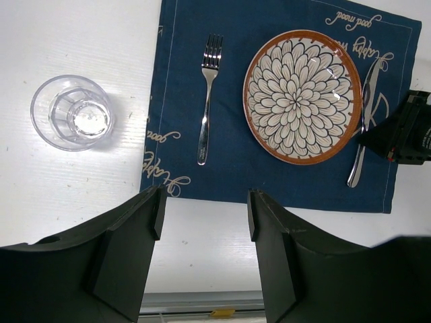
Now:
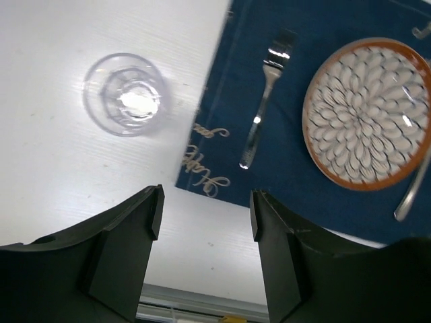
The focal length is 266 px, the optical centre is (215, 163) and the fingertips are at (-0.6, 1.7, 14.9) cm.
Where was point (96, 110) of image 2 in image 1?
[48, 133]
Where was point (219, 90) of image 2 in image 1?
[164, 97]
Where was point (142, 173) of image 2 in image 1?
[106, 186]
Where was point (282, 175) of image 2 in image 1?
[238, 165]
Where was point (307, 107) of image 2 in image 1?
[247, 99]
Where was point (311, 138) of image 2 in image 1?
[256, 126]
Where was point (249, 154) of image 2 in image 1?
[204, 151]
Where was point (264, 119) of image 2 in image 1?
[210, 116]
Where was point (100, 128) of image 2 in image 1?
[56, 150]
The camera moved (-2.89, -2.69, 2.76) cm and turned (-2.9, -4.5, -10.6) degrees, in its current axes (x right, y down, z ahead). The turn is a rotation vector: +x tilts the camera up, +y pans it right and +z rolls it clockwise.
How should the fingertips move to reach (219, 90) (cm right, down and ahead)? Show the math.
Match in image 1: (164, 97)
Lens distortion: small
With the camera's turn undone = (164, 97) rotated by (2.9, 4.5, 10.6) degrees = (199, 77)
Disparity in x = 199 − 219 = -20 px
Pixels from centre = 199 − 215 = -16 px
Depth = (focal length × move right − pixels from centre × move ahead) ÷ disparity = (266 × (-2.89) − (-16) × 2.76) ÷ (-20) = (-768.74 − (-44.16)) ÷ (-20) = -724.58 ÷ (-20) = 36.2 cm
Right of the camera = (x − centre x) × depth ÷ focal length = (219 − 215) × 36.2 ÷ 266 = 0.5 cm
Down from the camera = (y − centre y) × depth ÷ focal length = (90 − 163) × 36.2 ÷ 266 = -9.9 cm
From the fingertips = (right, down, depth) − fingertips = (0.5, -9.9, 36.2) − (-0.6, 1.7, 14.9) = (1.1, -11.6, 21.3) cm
Would closing now pinch that exact spot? no
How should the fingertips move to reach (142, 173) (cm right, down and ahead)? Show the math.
Match in image 1: (106, 186)
Lens distortion: small
With the camera's turn undone = (106, 186) rotated by (2.9, 4.5, 10.6) degrees = (129, 154)
Disparity in y = 154 − 173 = -19 px
Pixels from centre = 154 − 163 = -9 px
Depth = (focal length × move down − pixels from centre × move ahead) ÷ disparity = (266 × (-2.69) − (-9) × 2.76) ÷ (-19) = (-715.54 − (-24.84)) ÷ (-19) = -690.7 ÷ (-19) = 36.4 cm
Right of the camera = (x − centre x) × depth ÷ focal length = (142 − 215) × 36.4 ÷ 266 = -10.0 cm
Down from the camera = (y − centre y) × depth ÷ focal length = (173 − 163) × 36.4 ÷ 266 = 1.4 cm
From the fingertips = (right, down, depth) − fingertips = (-10.0, 1.4, 36.4) − (-0.6, 1.7, 14.9) = (-9.4, -0.3, 21.5) cm
Would closing now pinch that exact spot? no
